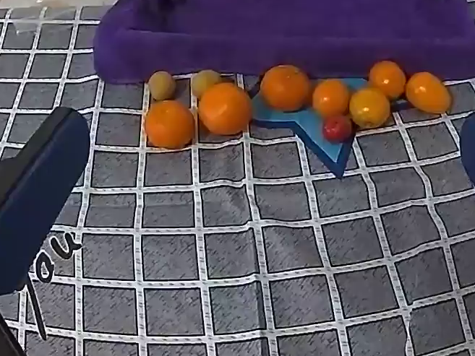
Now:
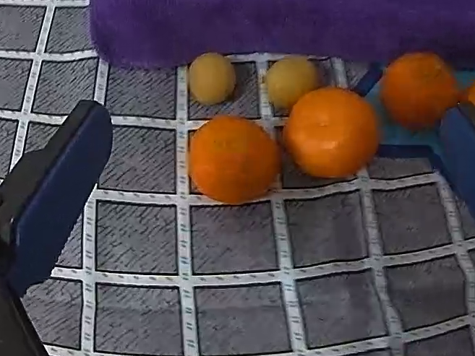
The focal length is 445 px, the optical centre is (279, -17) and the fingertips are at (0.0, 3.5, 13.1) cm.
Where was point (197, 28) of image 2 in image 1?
[153, 58]
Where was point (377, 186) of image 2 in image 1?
[255, 142]
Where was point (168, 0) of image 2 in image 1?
[139, 43]
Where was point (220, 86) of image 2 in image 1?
[166, 90]
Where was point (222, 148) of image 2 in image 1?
[160, 115]
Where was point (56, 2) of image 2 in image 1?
[73, 51]
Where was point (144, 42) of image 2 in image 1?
[125, 69]
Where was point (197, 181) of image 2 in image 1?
[151, 139]
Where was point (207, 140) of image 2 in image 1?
[153, 112]
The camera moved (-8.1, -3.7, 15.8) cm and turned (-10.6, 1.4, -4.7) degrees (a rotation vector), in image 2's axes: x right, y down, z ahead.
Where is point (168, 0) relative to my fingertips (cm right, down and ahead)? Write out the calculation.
Same point in image 1: (139, 43)
Lens distortion: small
Corrected for the turn = (139, 43) rotated by (10.6, -1.4, 4.7) degrees = (127, -52)
Disparity in y = -52 - 0 = -52 px
Pixels from centre = -52 - (-17) = -35 px
Depth = (focal length · move down - pixels from centre · move ahead) / disparity = (445 · (-3.7) - (-35) · 15.8) / (-52) = (-1646.5 - (-553)) / (-52) = -1093.5 / (-52) = 21.0 cm
Right of the camera = (x - centre x) · depth / focal length = (168 - 279) · 21.0 / 445 = -5.2 cm
Down from the camera = (y - centre y) · depth / focal length = (0 - (-17)) · 21.0 / 445 = 0.8 cm
From the fingertips = (right, down, depth) - fingertips = (-5.2, 0.8, 21.0) - (0.0, 3.5, 13.1) = (-5.2, -2.7, 7.9) cm
Between the fingers? no
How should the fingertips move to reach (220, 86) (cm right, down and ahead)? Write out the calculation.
Same point in image 1: (166, 90)
Lens distortion: small
Corrected for the turn = (166, 90) rotated by (10.6, -1.4, 4.7) degrees = (152, -4)
Disparity in y = -4 - 86 = -90 px
Pixels from centre = -4 - (-17) = 13 px
Depth = (focal length · move down - pixels from centre · move ahead) / disparity = (445 · (-3.7) - 13 · 15.8) / (-90) = (-1646.5 - 205.4) / (-90) = -1851.9 / (-90) = 20.6 cm
Right of the camera = (x - centre x) · depth / focal length = (220 - 279) · 20.6 / 445 = -2.7 cm
Down from the camera = (y - centre y) · depth / focal length = (86 - (-17)) · 20.6 / 445 = 4.8 cm
From the fingertips = (right, down, depth) - fingertips = (-2.7, 4.8, 20.6) - (0.0, 3.5, 13.1) = (-2.7, 1.3, 7.5) cm
Between the fingers? no
